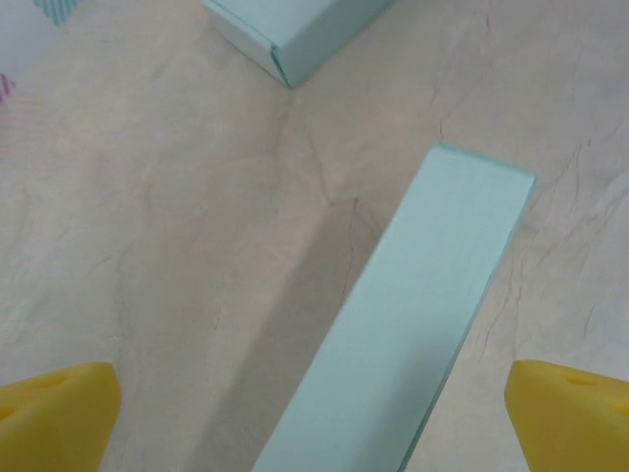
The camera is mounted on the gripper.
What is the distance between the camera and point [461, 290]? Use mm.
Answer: I'd estimate 128 mm.
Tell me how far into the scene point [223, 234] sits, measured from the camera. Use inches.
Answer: Roughly 11.2 in from the viewpoint.
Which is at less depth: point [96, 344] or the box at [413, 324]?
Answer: The box at [413, 324] is the nearer one.
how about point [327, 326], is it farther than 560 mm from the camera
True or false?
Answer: False
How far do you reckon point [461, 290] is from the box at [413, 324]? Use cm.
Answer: I get 2.0 cm.
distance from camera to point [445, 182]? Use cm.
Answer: Looks like 14.3 cm.
